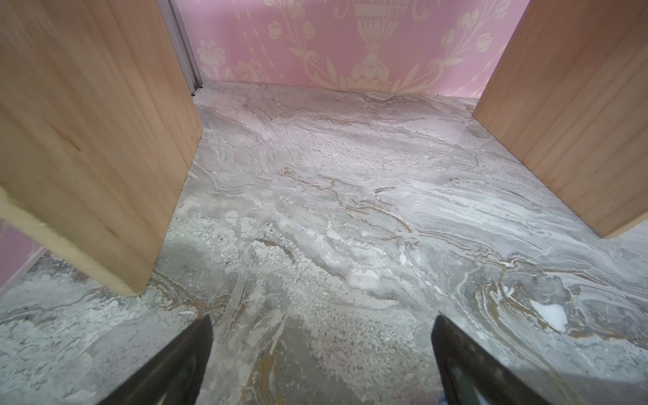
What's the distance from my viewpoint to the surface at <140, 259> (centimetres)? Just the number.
15.7
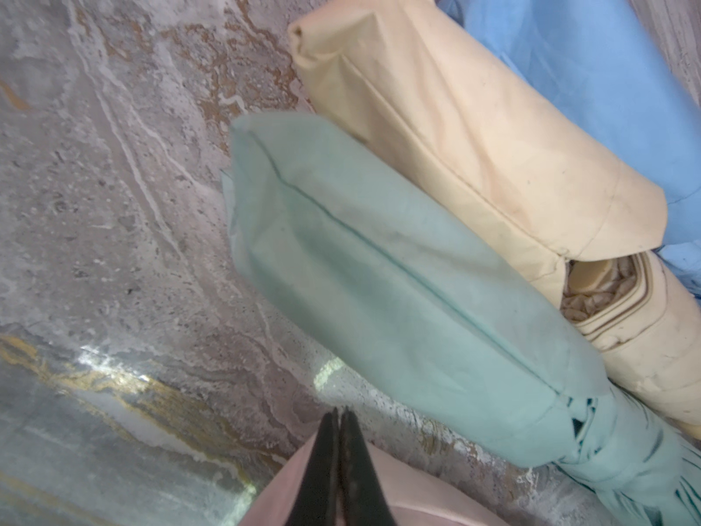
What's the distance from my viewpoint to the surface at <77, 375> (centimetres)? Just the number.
9.8
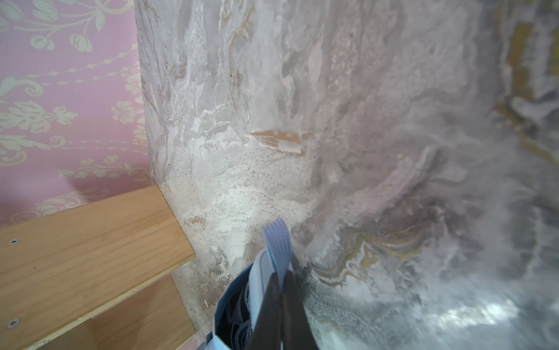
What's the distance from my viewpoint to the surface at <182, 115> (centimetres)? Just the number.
23.8
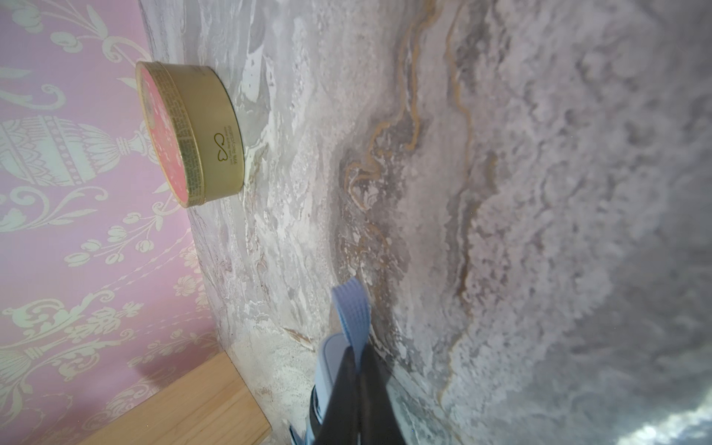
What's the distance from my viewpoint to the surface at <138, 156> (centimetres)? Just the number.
35.6
